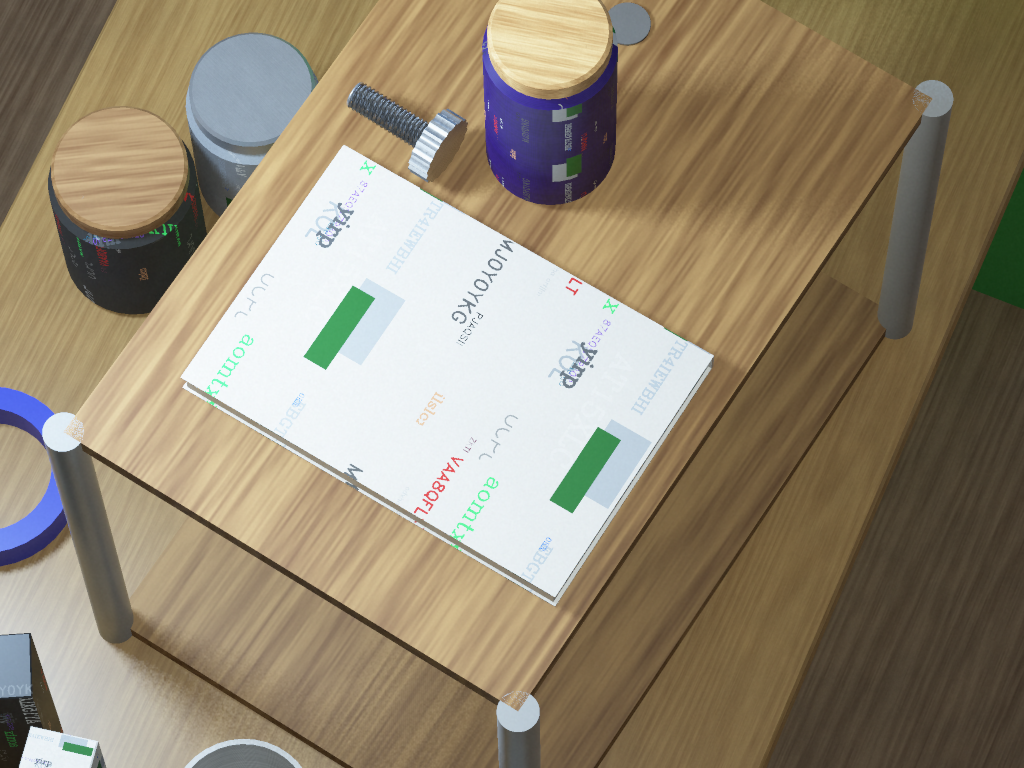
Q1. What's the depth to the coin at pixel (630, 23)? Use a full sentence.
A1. The coin at pixel (630, 23) has a depth from the camera of 2.47 meters.

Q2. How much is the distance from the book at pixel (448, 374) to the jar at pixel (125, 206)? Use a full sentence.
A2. Taking depth into account, the book at pixel (448, 374) and the jar at pixel (125, 206) are 0.33 meters apart.

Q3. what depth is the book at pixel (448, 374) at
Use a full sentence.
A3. The range from the camera to the book at pixel (448, 374) is 2.38 meters.

